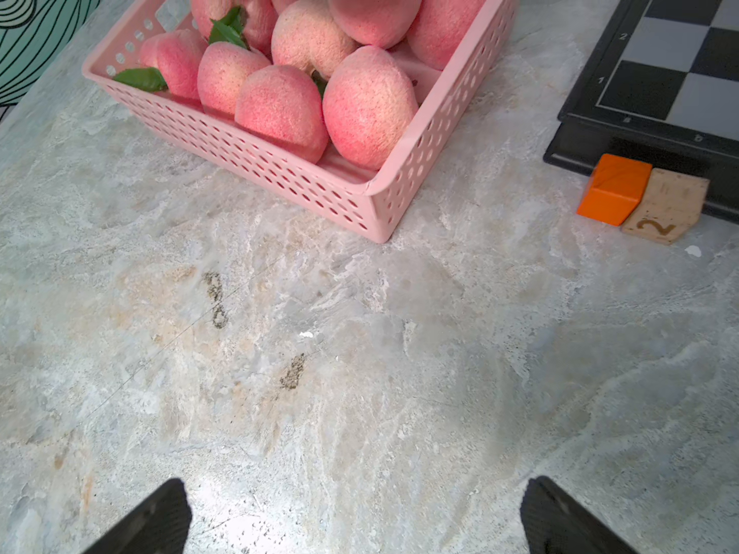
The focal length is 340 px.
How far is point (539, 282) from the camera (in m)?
0.241
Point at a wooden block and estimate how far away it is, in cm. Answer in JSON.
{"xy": [664, 217], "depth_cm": 21.2}
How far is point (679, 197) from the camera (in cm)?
20.9
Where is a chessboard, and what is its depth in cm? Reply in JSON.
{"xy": [701, 85], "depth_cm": 21.8}
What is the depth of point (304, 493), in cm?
23.6
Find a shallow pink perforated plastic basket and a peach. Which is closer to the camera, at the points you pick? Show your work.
Shallow pink perforated plastic basket: pixel (356, 197), depth ≈ 22.2 cm
Peach: pixel (278, 104), depth ≈ 25.6 cm
Compare the depths: 22.2 < 25.6
Answer: shallow pink perforated plastic basket
